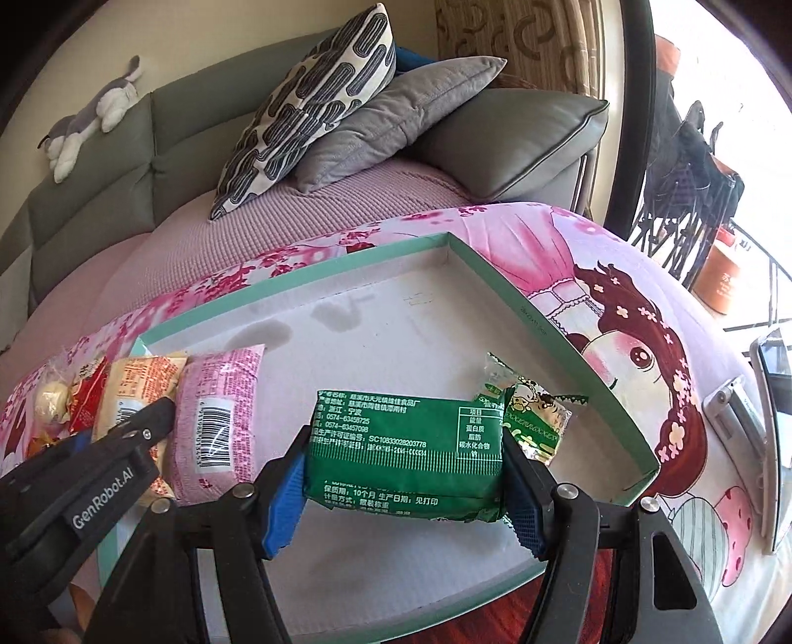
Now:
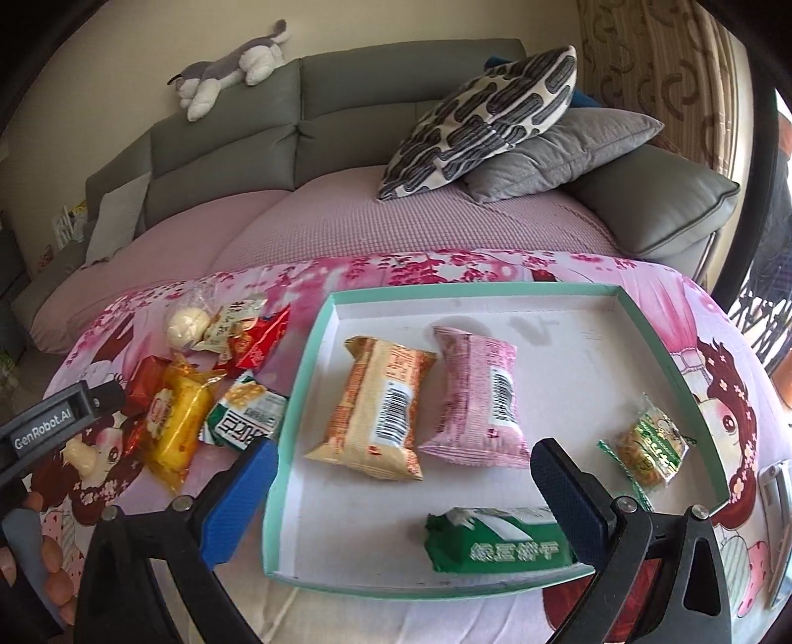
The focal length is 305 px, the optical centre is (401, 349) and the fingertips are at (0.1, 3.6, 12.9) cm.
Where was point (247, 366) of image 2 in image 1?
[79, 429]
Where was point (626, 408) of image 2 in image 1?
[469, 378]
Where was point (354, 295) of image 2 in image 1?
[159, 329]
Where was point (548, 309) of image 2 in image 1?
[363, 284]
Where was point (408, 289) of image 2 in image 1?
[206, 308]
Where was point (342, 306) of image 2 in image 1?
[153, 344]
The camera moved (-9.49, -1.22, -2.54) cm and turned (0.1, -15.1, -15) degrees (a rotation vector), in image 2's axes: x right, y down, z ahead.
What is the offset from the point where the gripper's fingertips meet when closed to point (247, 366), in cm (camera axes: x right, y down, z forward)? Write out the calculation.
Match in image 1: (79, 429)
Lens distortion: too large to triangulate
Depth by eye ≈ 21.5 cm
Right of the camera ≈ -12.0 cm
Down from the camera ≈ 1.3 cm
From the fingertips = (right, down, depth) - fingertips = (-12.0, 1.3, 21.5) - (0.1, 3.6, 12.9) = (-12.1, -2.3, 8.6) cm
Between the fingers? no
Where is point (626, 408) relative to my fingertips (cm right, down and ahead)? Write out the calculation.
Match in image 1: (469, 378)
Lens distortion: too large to triangulate
Depth by eye ≈ 18.4 cm
Right of the camera ≈ 17.3 cm
Down from the camera ≈ 4.5 cm
From the fingertips = (right, down, depth) - fingertips = (17.3, 4.5, 18.4) - (0.1, 3.6, 12.9) = (17.2, 0.9, 5.5) cm
Between the fingers? no
